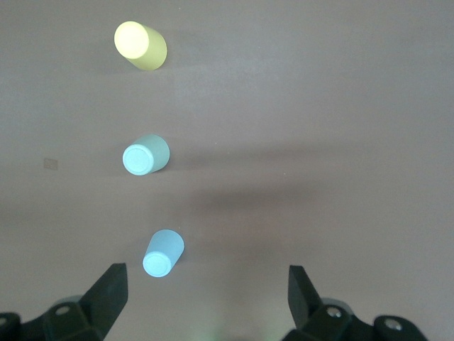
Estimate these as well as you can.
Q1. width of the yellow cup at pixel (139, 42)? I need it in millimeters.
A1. 66 mm.

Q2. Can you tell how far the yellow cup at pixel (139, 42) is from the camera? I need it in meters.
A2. 0.437 m.

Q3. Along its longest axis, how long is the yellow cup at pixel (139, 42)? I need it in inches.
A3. 3.9 in.

